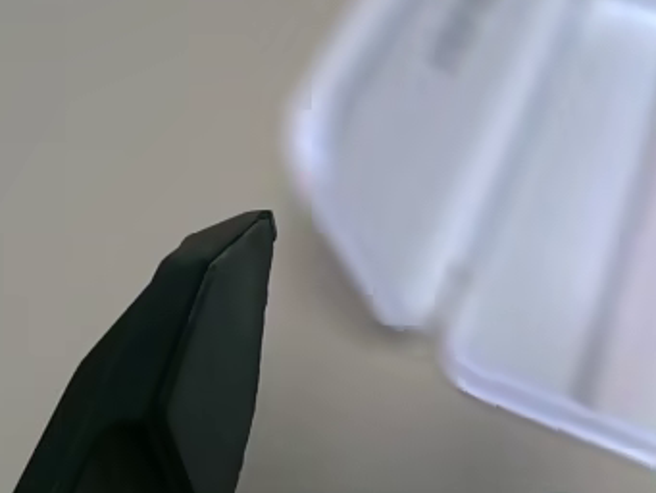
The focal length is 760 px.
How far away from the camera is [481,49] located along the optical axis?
246mm

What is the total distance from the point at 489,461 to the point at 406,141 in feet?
0.307

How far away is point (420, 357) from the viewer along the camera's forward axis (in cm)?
23.3

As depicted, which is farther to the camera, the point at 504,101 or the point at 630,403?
the point at 504,101

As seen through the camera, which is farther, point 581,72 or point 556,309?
point 581,72

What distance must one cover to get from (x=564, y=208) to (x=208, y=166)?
4.95 inches

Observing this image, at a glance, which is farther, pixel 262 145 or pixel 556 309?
pixel 262 145

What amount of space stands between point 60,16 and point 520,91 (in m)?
0.185

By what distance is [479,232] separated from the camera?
0.813 feet

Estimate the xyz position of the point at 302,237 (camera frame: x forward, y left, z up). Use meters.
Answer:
(0.258, 0.008, 0.003)

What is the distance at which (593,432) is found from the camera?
0.214 meters

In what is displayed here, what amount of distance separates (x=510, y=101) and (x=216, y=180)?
0.109 metres

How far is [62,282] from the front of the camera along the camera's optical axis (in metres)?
0.254

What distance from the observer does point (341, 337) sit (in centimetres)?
23.9

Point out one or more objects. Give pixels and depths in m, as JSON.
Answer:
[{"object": "case", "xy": [553, 203], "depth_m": 0.255}]

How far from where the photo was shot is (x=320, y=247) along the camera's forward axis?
25.5 centimetres

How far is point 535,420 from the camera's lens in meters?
0.218

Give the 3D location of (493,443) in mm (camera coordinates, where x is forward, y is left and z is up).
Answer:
(217, -48, -57)
